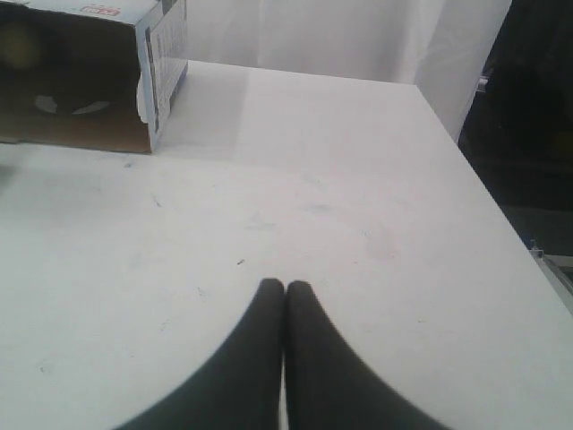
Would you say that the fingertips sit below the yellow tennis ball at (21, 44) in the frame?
Yes.

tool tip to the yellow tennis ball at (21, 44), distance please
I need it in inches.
Approximately 15.6 inches.

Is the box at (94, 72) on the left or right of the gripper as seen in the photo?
Left.

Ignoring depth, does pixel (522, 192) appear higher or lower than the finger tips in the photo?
Higher.

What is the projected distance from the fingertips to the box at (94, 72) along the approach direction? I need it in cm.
Approximately 32.8 centimetres.

